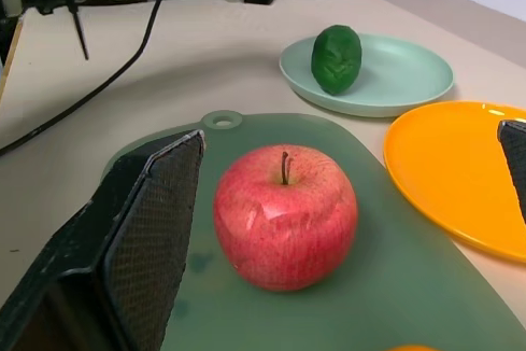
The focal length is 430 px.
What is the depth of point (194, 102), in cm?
42.7
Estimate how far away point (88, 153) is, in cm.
34.6
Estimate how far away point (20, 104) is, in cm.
40.9
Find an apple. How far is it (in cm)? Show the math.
Location: (285, 211)
Edge pixels: (214, 218), (356, 218)
Apparent size = 356 - 214 = 142 px
Physical size ≈ 7.5 cm
Distance = focal length * physical size / apparent size = 430 * 7.5 / 142 = 22.7 cm
